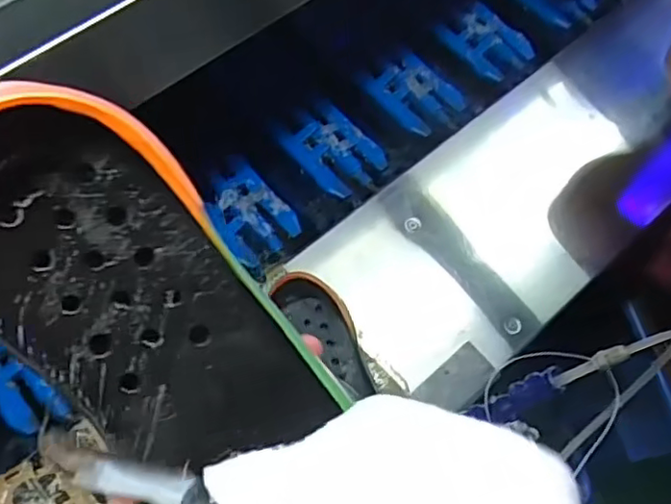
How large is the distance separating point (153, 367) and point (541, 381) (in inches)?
14.88

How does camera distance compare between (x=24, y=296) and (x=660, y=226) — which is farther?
(x=660, y=226)

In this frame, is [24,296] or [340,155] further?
[340,155]

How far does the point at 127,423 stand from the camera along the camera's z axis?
23.9 centimetres

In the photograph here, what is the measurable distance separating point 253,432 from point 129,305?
0.072m

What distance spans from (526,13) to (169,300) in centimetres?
84.2

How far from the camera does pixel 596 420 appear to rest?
57.4cm

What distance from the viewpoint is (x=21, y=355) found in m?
0.219

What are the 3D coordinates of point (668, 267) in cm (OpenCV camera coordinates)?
(45.4, 2.2, 85.6)

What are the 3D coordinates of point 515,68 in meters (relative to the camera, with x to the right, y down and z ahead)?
(0.247, -0.251, 0.861)

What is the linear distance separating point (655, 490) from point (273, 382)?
960 mm

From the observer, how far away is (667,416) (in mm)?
911

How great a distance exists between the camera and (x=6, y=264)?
22.3 cm

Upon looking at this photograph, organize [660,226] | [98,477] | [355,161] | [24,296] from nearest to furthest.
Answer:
[98,477], [24,296], [355,161], [660,226]

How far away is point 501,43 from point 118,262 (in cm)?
75.5

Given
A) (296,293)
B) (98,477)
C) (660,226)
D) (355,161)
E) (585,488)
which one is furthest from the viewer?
(585,488)

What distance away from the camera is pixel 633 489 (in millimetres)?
1023

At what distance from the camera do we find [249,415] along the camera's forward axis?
25.8 cm

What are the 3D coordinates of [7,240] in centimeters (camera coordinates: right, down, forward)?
(-11.7, -0.4, 22.4)

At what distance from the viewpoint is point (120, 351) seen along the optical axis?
0.241m

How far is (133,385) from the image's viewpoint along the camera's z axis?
24.4 cm

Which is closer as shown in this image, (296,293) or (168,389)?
(168,389)

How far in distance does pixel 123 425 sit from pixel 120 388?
14mm
